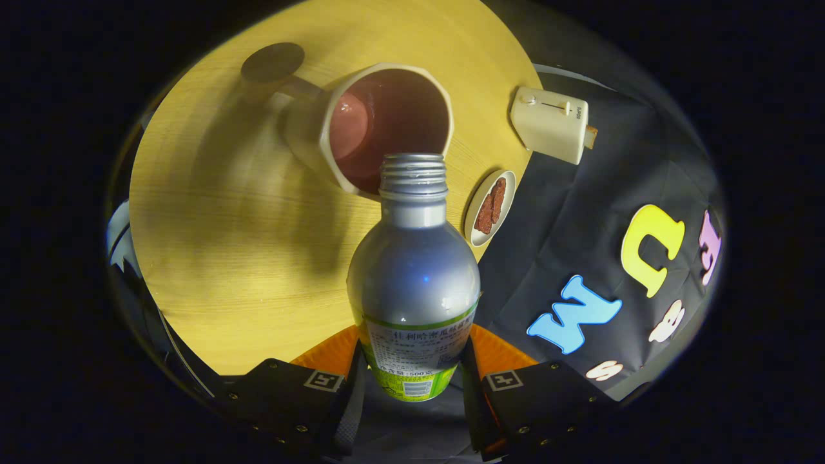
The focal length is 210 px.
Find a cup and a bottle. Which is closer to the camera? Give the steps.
Cup: pixel (386, 125), depth: about 14.9 cm
Bottle: pixel (414, 270), depth: about 7.6 cm
Compare the depths: 7.6 < 14.9
Closer to the camera: bottle
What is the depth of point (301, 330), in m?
0.27
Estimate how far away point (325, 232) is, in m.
0.22
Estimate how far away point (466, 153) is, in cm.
32.0
